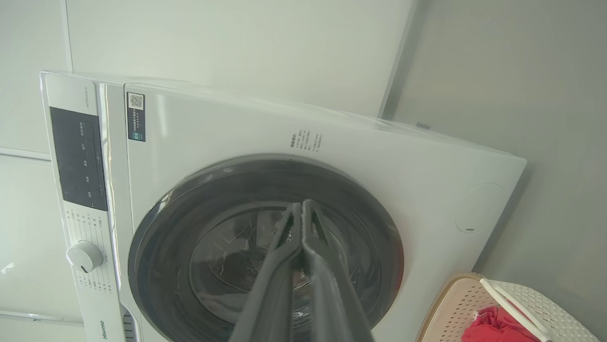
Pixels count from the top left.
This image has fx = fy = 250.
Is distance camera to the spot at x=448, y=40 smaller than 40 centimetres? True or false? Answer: false
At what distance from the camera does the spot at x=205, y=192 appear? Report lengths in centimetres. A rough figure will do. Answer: 32 centimetres
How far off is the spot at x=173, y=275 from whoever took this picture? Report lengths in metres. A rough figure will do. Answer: 0.38 metres
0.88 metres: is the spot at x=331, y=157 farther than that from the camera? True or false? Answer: false
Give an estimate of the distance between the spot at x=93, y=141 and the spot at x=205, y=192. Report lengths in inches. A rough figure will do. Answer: 6 inches
